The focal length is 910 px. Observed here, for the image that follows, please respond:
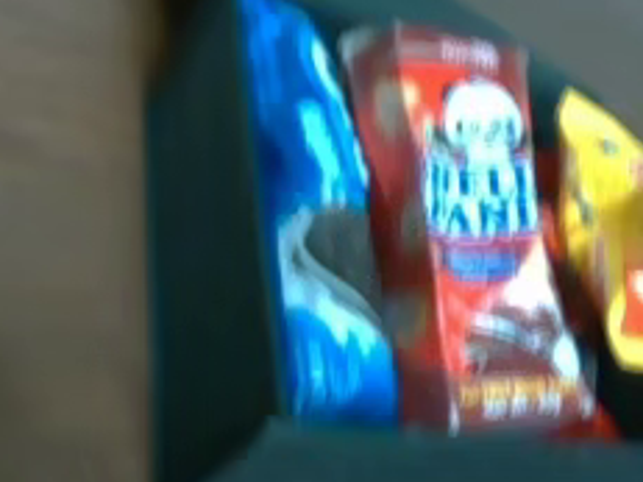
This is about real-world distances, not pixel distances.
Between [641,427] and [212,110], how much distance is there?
0.686 feet

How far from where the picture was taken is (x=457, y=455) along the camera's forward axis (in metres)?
0.279

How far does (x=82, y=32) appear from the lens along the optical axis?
1.299 ft

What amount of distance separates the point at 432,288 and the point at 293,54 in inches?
3.95

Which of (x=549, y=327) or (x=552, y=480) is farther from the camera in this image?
(x=552, y=480)

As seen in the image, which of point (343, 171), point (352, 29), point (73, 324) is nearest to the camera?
point (343, 171)

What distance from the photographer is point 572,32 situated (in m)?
0.647

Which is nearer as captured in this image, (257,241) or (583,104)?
(257,241)

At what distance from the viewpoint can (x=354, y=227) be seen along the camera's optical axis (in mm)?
283

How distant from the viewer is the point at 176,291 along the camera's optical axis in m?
0.323

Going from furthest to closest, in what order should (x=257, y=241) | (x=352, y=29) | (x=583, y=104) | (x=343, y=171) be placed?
(x=583, y=104)
(x=352, y=29)
(x=343, y=171)
(x=257, y=241)

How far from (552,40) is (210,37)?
0.353m

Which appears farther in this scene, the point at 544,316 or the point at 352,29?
the point at 352,29

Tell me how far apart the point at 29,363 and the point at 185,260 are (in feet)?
0.195

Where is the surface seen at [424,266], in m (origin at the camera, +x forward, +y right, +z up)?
(0.282, 0.033, -0.008)

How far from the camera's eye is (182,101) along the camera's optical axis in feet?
1.159

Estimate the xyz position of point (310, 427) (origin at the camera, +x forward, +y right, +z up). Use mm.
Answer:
(246, -2, -50)

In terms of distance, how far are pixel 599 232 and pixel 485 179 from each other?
8.0 cm

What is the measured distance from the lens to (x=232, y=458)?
259 millimetres

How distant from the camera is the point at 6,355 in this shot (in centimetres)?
30.3

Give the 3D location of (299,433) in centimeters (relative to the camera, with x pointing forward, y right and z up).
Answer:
(24.4, -0.5, -5.1)

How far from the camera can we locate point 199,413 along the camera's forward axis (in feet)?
0.937

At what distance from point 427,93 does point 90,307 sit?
0.454ft
